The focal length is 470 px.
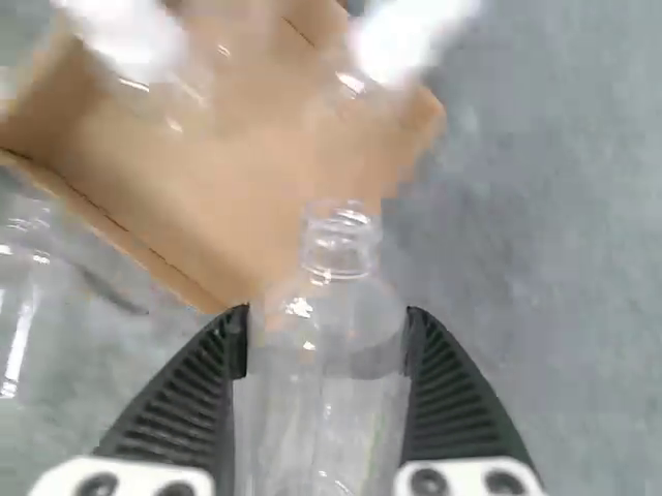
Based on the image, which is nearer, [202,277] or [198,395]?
[198,395]

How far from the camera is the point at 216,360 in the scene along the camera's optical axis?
112mm

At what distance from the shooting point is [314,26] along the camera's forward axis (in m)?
0.271

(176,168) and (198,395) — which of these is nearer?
(198,395)

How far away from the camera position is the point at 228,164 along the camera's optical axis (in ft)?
0.904

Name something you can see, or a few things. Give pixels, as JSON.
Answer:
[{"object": "bottle", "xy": [329, 342]}]

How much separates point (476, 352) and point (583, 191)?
0.420 ft

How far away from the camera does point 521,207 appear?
0.301m

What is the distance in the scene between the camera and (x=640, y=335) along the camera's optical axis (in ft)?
1.053

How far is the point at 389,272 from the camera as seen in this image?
0.944 feet

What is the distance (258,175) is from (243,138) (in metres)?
0.023

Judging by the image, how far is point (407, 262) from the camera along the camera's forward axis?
0.949 ft

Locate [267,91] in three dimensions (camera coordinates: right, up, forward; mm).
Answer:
(-43, 93, 277)

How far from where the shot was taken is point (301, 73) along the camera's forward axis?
0.279 metres

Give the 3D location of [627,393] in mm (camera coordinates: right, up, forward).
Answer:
(197, -99, 321)

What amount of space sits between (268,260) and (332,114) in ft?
0.319

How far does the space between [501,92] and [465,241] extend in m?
0.097
